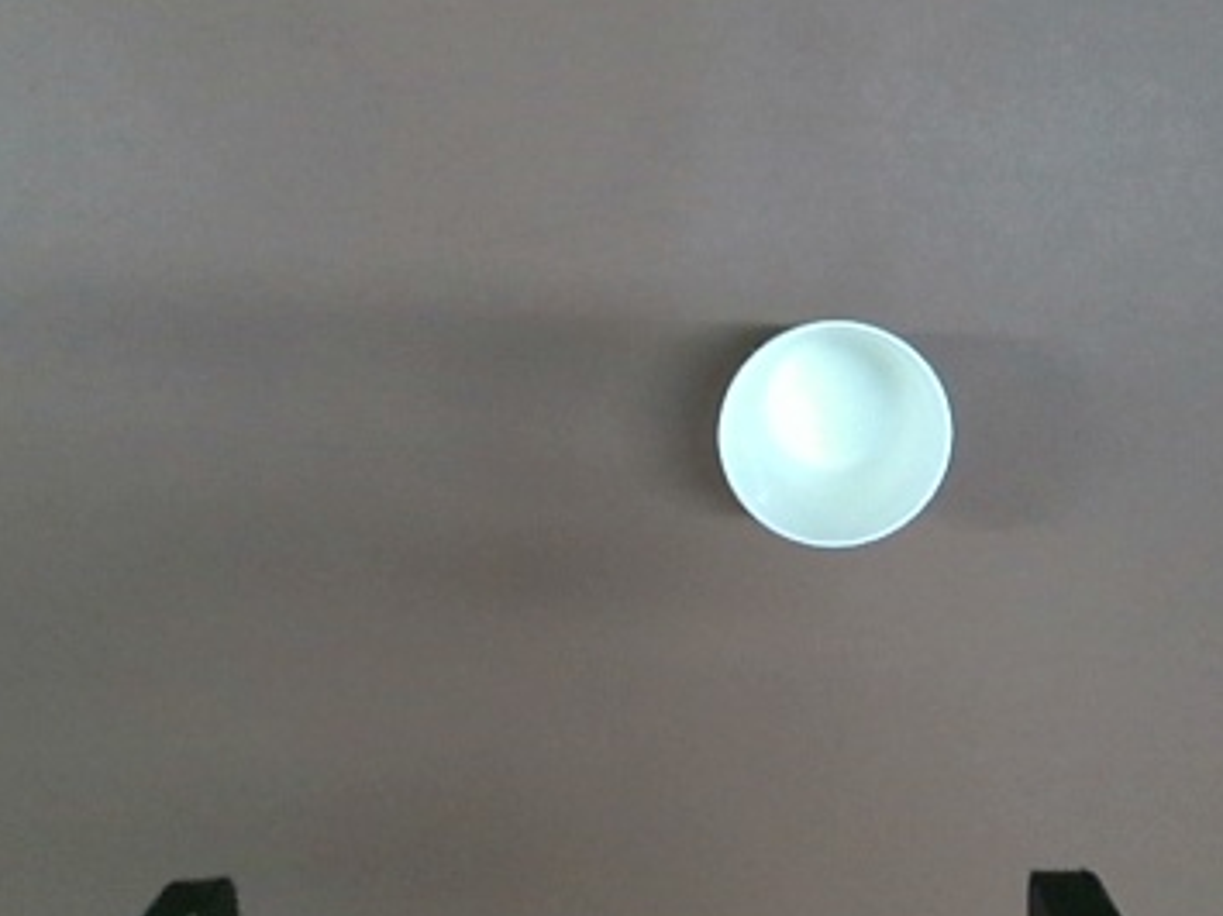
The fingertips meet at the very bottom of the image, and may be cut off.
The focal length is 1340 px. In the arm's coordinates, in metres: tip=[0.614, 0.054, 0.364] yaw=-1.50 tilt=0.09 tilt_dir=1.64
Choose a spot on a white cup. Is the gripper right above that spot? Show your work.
White cup: pixel (838, 411)
Going straight down, the gripper lands at: (765, 473)
Offset right in the picture ≈ 0.025 m
Offset up in the picture ≈ 0.017 m
Picture right, in the arm's axes = (cos(yaw), sin(yaw)) = (cos(-1.50), sin(-1.50)) = (0.071, -0.997)
Picture up, in the arm's axes = (-sin(yaw), cos(yaw)) = (0.997, 0.071)
Move = offset right * picture right + offset up * picture up = 0.025 * (0.071, -0.997) + 0.017 * (0.997, 0.071) = (0.019, -0.024) m
Goal = tip + move = (0.614, 0.054) + (0.019, -0.024) = (0.633, 0.030) m
Distance to move = sqrt(0.019^2 + (-0.024)^2) = 0.031 m
Lined up (within 0.02 m)? 0.031 >= 0.02, so no
